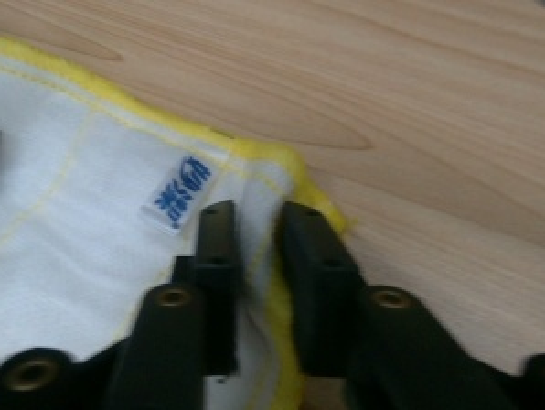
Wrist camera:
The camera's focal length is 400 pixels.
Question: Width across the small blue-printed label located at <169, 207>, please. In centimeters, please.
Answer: 1.1

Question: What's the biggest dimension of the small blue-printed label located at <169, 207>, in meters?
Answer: 0.021

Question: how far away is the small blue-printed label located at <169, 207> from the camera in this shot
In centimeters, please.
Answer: 10.1

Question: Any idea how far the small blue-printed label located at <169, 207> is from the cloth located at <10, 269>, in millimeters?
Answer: 45

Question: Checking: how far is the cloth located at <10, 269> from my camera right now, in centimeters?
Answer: 10.3

